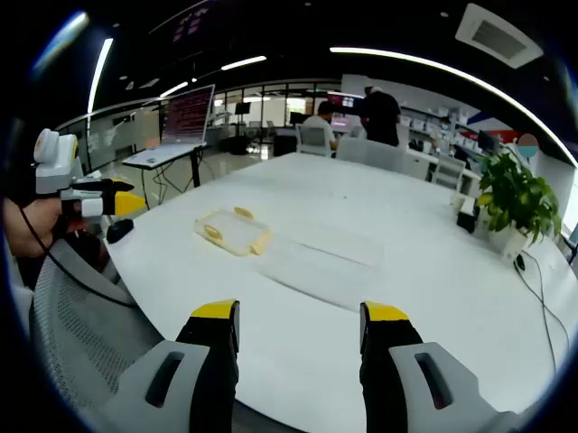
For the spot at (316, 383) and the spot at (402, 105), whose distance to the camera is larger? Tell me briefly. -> The spot at (402, 105) is deeper.
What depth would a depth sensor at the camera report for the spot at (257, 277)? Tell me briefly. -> I'd estimate 0.30 metres.
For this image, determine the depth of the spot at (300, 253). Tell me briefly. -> It's about 0.36 metres away.
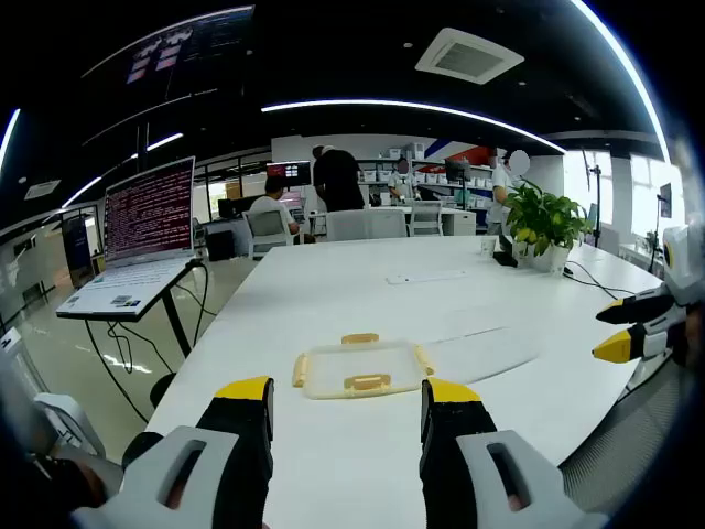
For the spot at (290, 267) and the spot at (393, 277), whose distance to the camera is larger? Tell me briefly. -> The spot at (290, 267) is deeper.
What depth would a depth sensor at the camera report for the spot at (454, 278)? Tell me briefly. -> I'd estimate 0.65 metres.
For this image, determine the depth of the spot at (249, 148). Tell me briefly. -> It's about 4.92 metres away.
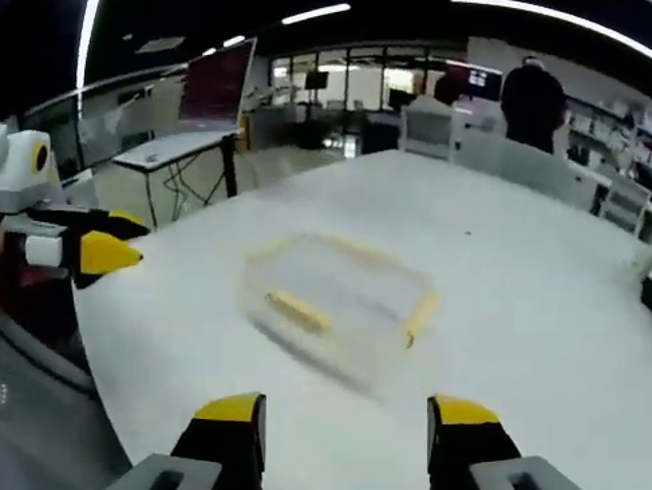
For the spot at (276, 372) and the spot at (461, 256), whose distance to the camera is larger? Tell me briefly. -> The spot at (461, 256) is deeper.
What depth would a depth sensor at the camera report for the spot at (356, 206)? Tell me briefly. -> I'd estimate 0.58 metres.
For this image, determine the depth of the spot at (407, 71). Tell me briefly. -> It's about 4.98 metres away.
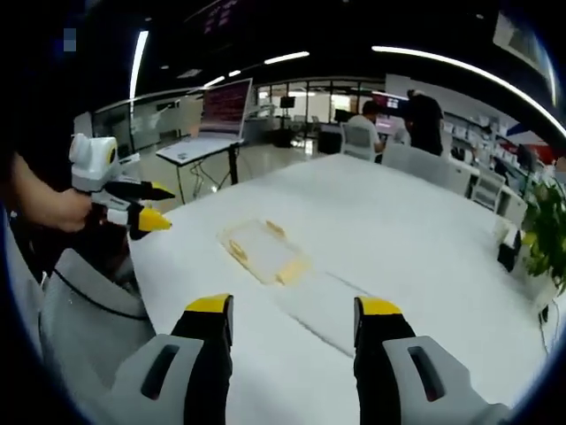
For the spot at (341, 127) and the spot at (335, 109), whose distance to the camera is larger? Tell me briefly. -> The spot at (335, 109) is deeper.
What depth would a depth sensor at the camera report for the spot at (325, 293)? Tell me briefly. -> I'd estimate 0.28 metres.
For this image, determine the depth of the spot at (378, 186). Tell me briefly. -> It's about 0.69 metres away.
